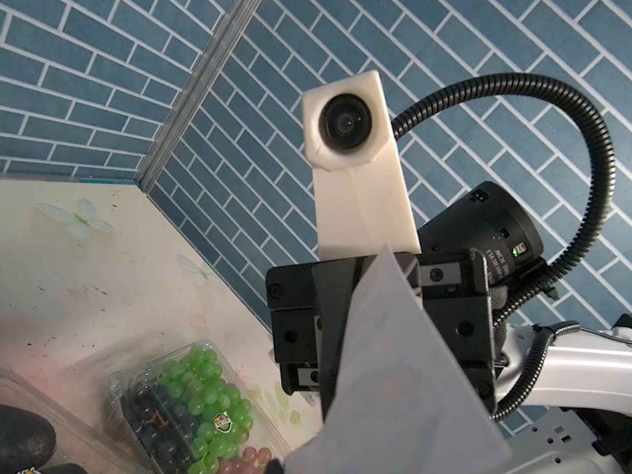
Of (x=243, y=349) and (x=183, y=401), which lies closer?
(x=183, y=401)

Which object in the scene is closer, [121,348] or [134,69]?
[121,348]

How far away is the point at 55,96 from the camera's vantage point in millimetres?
492

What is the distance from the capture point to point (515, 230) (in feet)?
0.668

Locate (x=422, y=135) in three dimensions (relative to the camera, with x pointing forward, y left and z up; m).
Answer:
(0.621, -0.180, 0.158)

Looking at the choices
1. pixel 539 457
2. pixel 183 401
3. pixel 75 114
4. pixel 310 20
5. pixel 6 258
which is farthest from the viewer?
pixel 310 20

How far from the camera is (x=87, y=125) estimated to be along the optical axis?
22.45 inches

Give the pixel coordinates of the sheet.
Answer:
(385, 391)

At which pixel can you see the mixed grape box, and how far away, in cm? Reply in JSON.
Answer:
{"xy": [198, 419], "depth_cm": 33.4}

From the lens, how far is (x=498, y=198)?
22.0 centimetres

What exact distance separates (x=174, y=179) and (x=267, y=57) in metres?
0.318

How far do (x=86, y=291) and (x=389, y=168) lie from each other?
0.467 metres

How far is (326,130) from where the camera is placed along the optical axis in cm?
13.2

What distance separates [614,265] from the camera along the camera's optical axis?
581 millimetres

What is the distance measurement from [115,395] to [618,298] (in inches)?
29.16

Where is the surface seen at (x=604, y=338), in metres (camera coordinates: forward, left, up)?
(0.316, -0.252, -0.085)

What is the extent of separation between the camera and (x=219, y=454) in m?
0.324

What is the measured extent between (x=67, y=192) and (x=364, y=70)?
54.9cm

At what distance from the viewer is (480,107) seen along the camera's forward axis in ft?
1.951
